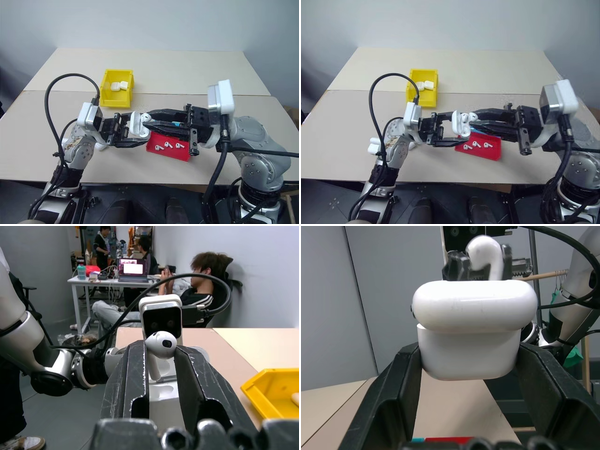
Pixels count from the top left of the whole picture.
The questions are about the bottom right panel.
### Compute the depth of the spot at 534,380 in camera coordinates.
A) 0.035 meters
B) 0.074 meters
B

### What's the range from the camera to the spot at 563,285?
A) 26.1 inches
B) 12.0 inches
B

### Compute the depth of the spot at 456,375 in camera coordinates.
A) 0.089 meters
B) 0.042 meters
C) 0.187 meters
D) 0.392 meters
A

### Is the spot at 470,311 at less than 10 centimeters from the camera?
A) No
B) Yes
B

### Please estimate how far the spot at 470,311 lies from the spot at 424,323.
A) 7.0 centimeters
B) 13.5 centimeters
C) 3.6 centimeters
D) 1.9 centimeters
D

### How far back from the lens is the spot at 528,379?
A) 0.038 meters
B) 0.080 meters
B

